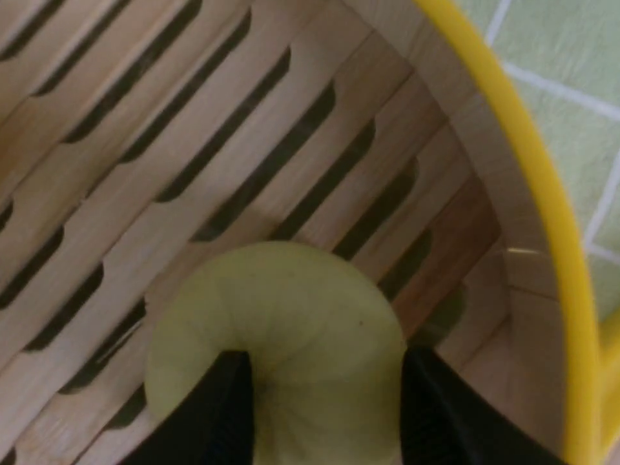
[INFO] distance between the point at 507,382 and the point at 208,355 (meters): 0.08
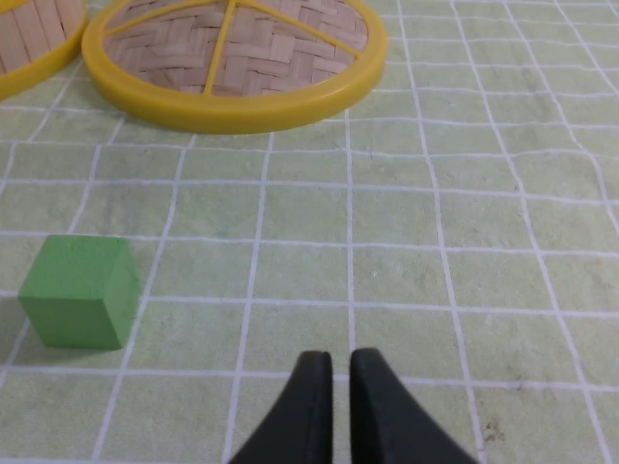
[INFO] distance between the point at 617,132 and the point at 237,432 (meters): 0.31
